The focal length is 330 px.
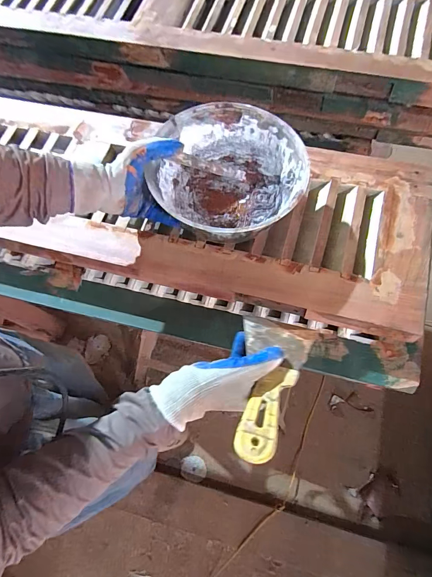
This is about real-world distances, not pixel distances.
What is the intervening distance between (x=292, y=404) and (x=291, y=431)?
9.7 centimetres

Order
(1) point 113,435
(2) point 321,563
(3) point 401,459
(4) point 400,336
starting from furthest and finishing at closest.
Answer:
(3) point 401,459, (2) point 321,563, (4) point 400,336, (1) point 113,435

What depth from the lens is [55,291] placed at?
1.821 ft

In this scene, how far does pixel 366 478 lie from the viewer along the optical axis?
1033 millimetres

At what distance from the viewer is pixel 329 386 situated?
116.9cm

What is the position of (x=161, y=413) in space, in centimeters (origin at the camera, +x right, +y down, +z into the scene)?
(-5.3, 12.9, 32.5)

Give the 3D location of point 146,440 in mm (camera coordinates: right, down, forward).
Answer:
(-69, 153, 318)

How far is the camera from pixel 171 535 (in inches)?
39.54

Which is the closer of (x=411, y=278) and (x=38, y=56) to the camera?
(x=411, y=278)

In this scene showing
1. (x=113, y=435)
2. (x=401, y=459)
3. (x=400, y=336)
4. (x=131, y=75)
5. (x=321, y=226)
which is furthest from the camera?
(x=401, y=459)

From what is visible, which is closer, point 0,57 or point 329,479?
point 0,57

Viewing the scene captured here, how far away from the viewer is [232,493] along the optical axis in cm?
105.2

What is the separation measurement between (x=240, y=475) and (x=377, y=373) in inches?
33.24

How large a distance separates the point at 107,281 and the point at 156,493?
2.747ft

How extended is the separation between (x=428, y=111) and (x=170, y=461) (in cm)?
119.9

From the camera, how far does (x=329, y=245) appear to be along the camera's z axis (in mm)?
496

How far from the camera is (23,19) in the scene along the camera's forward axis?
0.766 metres

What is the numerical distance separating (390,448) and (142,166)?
1.162 metres

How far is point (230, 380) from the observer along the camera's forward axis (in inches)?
13.12

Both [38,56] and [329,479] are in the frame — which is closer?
[38,56]

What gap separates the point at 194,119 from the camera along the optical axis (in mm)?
515

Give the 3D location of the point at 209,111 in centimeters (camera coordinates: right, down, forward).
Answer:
(-0.7, -24.2, 51.4)

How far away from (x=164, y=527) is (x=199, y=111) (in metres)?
1.156
